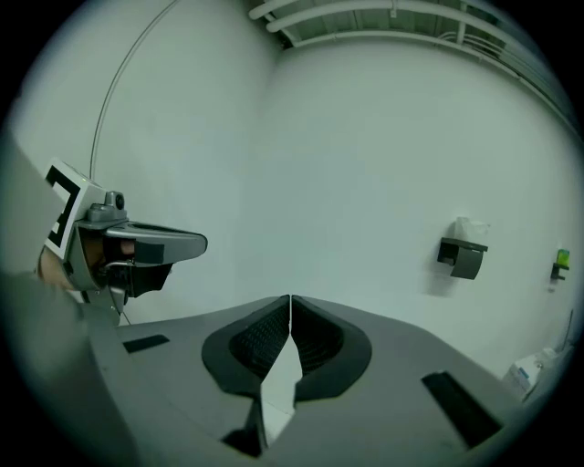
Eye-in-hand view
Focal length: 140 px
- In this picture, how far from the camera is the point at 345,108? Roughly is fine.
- Depth: 559 mm.
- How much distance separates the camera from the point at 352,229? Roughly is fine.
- Close to 571 mm.
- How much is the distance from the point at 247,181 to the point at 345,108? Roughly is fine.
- It's about 697 mm.
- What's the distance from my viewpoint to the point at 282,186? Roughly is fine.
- Depth: 714 mm.
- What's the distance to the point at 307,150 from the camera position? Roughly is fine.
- The camera is 652 mm from the point at 307,150.
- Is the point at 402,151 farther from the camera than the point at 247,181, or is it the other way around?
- That would be the point at 247,181.
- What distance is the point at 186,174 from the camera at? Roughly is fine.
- It's about 493 mm away.
